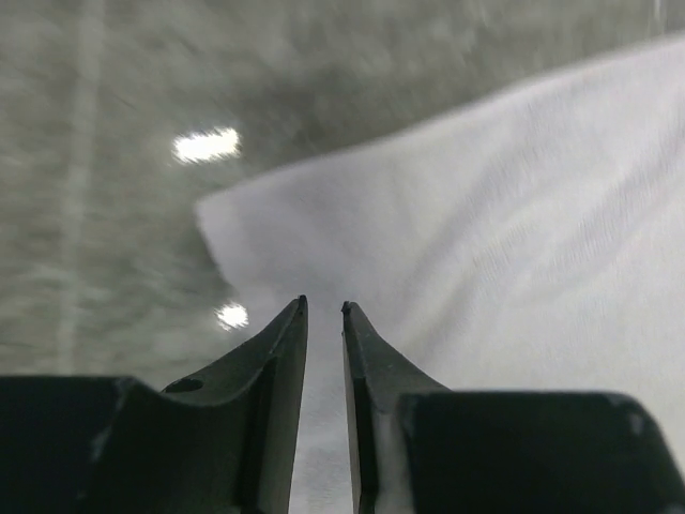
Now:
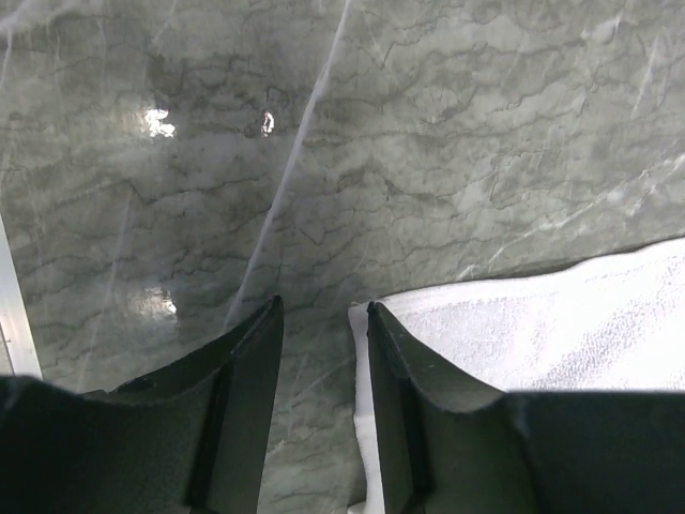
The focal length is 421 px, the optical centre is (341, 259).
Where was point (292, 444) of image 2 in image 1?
[164, 308]
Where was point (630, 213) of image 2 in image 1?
[463, 42]
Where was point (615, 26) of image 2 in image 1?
out of view
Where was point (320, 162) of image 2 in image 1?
[111, 30]
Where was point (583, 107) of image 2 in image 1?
out of view
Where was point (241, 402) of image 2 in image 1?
on the gripper
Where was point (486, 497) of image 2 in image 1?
on the gripper
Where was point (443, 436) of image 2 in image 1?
on the gripper
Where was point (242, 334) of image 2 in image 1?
on the gripper
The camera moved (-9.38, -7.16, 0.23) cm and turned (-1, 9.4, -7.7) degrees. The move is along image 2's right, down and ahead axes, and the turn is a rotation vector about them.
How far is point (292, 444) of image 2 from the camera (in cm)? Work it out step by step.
In image 1: (164, 308)
Lens distortion: small
Without the rotation = (164, 308) rotated by (1, -9.4, 7.7) degrees = (71, 273)
Parallax in x = 71 − 292 = -221 px
Pixels from centre = 71 − 341 = -270 px
Depth = (focal length × move right − pixels from centre × move ahead) / parallax = (421 × (-9.38) − (-270) × 0.23) / (-221) = (-3948.98 − (-62.1)) / (-221) = -3886.88 / (-221) = 17.6 cm
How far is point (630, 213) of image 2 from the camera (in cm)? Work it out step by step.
In image 1: (463, 42)
Lens distortion: small
Without the rotation = (463, 42) rotated by (1, -9.4, 7.7) degrees = (419, 54)
Parallax in x = 419 − 630 = -211 px
Pixels from centre = 419 − 341 = 78 px
Depth = (focal length × move right − pixels from centre × move ahead) / parallax = (421 × (-9.38) − 78 × 0.23) / (-211) = (-3948.98 − 17.94) / (-211) = -3966.92 / (-211) = 18.8 cm
